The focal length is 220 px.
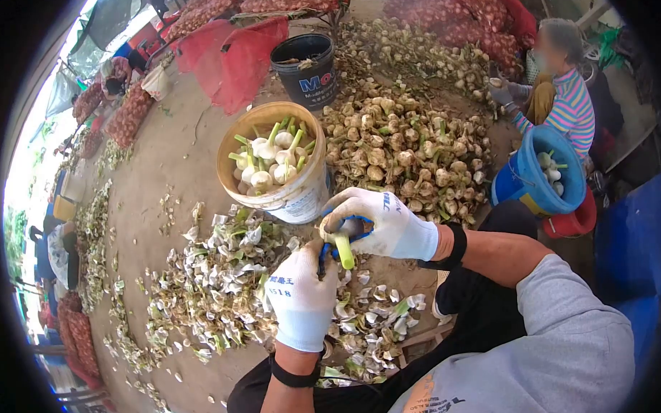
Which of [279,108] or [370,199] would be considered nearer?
[370,199]

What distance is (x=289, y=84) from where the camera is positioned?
95.0 cm

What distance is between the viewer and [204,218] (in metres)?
0.989

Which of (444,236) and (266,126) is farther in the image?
(266,126)

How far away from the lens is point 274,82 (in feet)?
3.996

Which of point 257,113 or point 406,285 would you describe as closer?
point 257,113

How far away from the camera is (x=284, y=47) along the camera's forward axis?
850 millimetres

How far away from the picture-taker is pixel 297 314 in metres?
0.236

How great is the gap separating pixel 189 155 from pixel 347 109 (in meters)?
0.973

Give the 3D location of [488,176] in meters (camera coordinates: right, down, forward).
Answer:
(0.788, -0.155, 0.909)

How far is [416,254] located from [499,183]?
76.6cm

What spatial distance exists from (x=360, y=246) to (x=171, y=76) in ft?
8.699

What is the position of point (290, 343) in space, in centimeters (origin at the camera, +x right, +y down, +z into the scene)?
(-5.4, 17.6, 24.6)

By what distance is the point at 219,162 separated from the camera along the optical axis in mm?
597

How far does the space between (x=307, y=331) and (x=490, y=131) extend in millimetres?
1329

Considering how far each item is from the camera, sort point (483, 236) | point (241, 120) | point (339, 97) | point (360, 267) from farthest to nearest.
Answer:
1. point (339, 97)
2. point (360, 267)
3. point (241, 120)
4. point (483, 236)

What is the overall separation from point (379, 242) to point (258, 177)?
371 millimetres

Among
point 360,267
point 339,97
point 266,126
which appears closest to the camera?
point 266,126

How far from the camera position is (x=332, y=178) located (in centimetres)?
91.0

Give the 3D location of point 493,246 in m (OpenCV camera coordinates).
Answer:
(0.233, 0.057, 0.254)

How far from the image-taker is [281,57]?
857 millimetres

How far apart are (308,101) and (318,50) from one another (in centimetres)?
30.3

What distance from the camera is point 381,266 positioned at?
788mm
